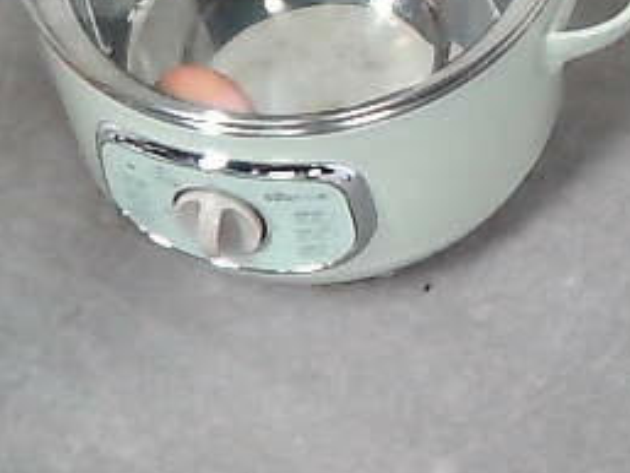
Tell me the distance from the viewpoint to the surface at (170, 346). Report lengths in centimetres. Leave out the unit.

53.2

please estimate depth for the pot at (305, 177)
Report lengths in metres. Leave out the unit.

0.439

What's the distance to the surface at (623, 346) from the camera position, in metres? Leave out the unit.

0.506

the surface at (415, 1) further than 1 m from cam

Nope.

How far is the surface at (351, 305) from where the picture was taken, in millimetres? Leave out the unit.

533

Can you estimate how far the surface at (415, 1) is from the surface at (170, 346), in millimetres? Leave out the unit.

219

